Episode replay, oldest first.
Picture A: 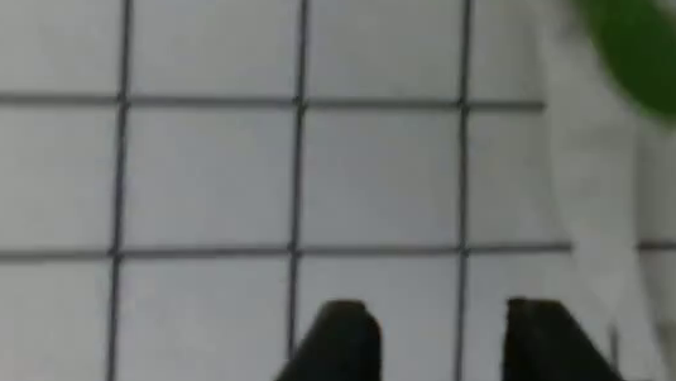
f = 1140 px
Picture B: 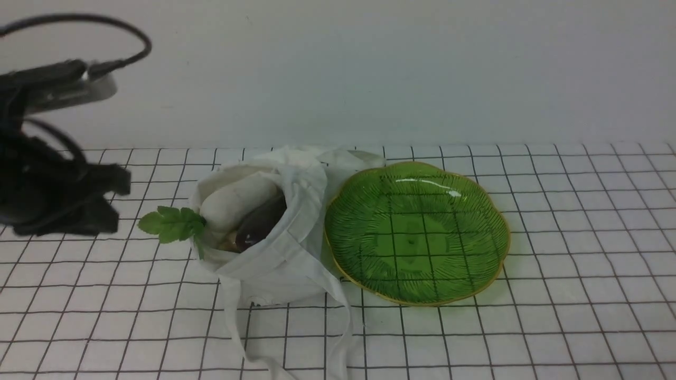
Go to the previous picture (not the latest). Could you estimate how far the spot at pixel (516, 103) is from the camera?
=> 0.319 metres
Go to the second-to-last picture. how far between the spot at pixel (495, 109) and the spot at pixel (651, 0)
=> 0.087 metres
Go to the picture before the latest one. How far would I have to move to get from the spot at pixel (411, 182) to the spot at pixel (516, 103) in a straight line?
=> 0.037 metres
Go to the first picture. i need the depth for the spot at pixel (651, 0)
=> 0.237 metres
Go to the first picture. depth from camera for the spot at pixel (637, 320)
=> 0.327 metres
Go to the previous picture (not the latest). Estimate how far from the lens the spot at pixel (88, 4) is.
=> 0.304 metres
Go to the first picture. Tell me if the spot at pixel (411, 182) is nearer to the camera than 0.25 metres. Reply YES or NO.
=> NO
